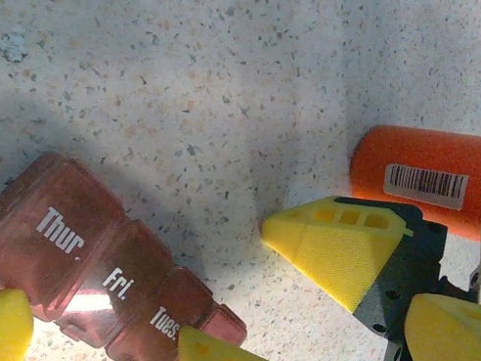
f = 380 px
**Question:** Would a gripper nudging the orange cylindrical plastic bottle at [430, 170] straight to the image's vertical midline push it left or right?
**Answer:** Left.

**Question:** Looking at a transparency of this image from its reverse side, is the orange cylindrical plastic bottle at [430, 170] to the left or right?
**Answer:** Left.

